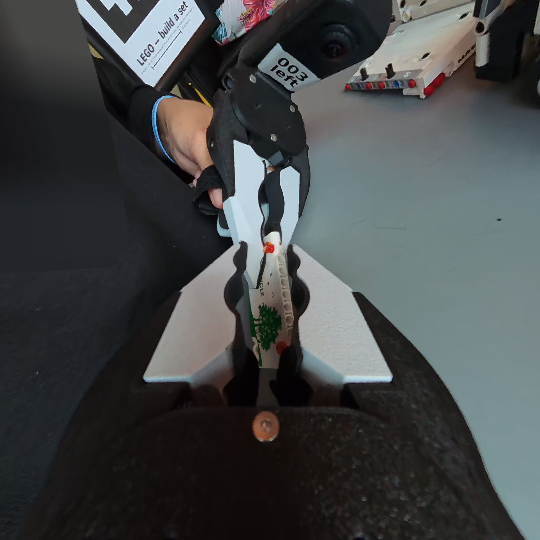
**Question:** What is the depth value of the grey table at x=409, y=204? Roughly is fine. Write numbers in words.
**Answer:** Fifteen centimetres.

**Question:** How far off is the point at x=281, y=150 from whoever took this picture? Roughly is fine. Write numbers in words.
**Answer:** Eighteen centimetres.

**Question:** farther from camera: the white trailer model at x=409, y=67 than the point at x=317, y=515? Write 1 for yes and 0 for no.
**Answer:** 1

